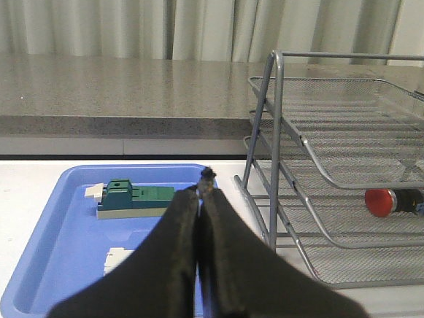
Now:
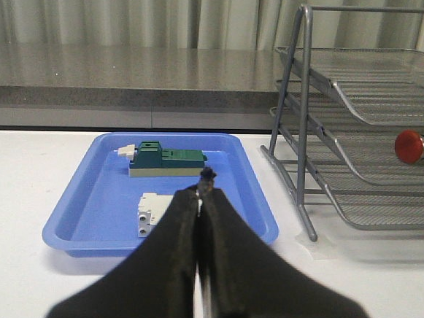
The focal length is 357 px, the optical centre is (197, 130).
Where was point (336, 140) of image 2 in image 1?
[307, 199]
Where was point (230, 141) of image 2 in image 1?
hidden
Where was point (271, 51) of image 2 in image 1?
[246, 63]
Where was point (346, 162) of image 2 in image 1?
[316, 223]
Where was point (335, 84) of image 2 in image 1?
[305, 141]
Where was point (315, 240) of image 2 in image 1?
hidden
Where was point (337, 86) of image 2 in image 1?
[307, 144]
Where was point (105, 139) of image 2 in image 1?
[73, 173]
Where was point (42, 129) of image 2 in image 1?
[6, 158]
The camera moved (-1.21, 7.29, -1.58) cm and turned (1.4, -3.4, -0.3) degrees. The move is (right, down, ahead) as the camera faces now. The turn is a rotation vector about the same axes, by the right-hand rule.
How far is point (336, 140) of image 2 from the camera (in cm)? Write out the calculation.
Match in image 1: (307, 199)
Lens distortion: small
Corrected for the turn = (307, 199) rotated by (-1.4, 3.4, 0.3) degrees = (331, 210)
Parallax in y = 210 - 140 = 70 px
Pixels from centre = 210 - 130 = 80 px
Depth = (focal length * move down - pixels from centre * move ahead) / parallax = (357 * 7.29 - 80 * (-1.58)) / 70 = (2602.53 - (-126.4)) / 70 = 2728.93 / 70 = 39.0 cm
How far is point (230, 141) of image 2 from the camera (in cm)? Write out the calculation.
Match in image 1: hidden, so can't triangulate
Depth by eye: about 65.5 cm
